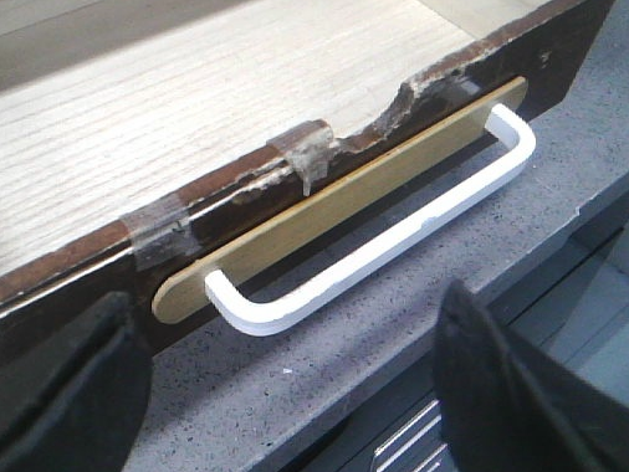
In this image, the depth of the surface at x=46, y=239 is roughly 27 cm.
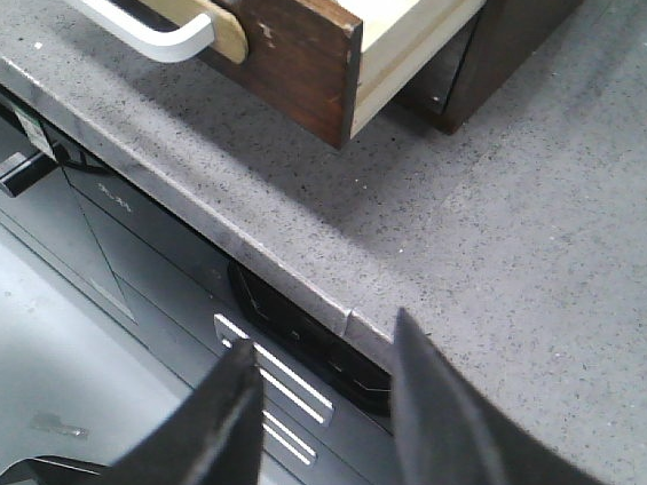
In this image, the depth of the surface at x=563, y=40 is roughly 51 cm.
